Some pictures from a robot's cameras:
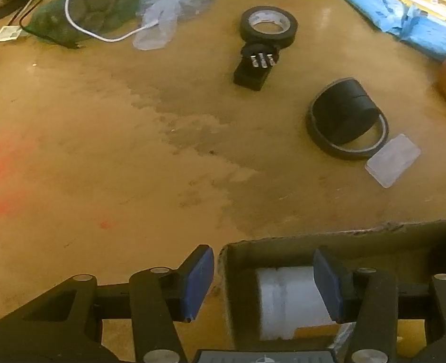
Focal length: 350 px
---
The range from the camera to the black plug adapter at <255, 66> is 34.5 cm.
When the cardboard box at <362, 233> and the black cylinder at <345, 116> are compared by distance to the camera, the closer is the cardboard box.
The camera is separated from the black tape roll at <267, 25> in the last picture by 41.7 cm.
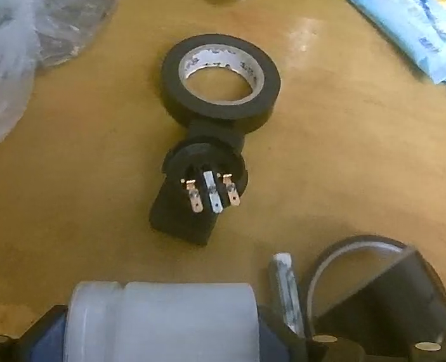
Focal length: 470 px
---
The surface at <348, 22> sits 35.8 cm from the camera.
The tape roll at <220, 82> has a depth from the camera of 29.8 cm.
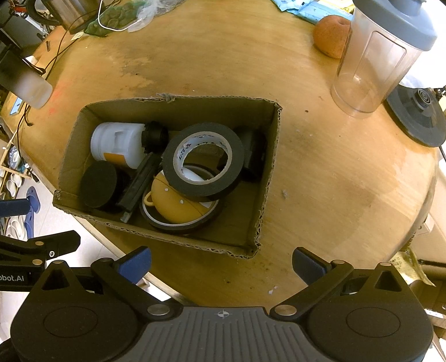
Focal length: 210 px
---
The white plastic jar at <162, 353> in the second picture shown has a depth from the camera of 12.1 cm.
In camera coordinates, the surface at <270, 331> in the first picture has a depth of 21.6 cm.
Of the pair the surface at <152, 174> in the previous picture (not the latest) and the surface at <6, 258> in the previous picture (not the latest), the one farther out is the surface at <152, 174> in the previous picture (not the latest).
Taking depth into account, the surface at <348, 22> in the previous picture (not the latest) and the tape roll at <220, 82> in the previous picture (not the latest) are 13.7 cm apart.
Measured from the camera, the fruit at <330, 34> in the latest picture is 23.9 cm away.
